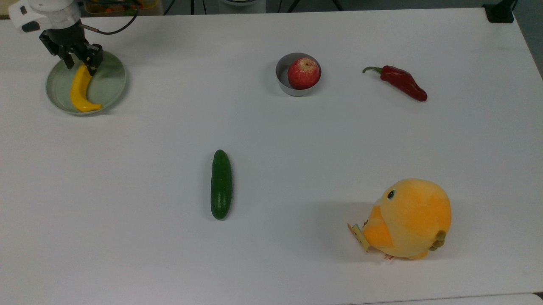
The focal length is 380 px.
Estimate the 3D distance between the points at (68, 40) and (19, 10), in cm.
9.9
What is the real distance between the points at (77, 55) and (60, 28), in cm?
9.1
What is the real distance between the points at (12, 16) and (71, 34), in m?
0.106
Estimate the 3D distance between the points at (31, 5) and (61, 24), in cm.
5.9
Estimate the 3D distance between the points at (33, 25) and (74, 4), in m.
0.089
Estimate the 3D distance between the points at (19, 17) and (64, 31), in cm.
8.1
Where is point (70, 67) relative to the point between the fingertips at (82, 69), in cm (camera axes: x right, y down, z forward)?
-2.6, -0.3, -0.8
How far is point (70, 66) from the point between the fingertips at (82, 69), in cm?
2.7
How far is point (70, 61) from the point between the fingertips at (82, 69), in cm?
3.2
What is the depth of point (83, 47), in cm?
86.0
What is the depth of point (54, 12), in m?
0.745
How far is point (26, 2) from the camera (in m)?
0.756
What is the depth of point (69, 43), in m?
0.829
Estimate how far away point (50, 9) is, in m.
0.736
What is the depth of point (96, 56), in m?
0.874
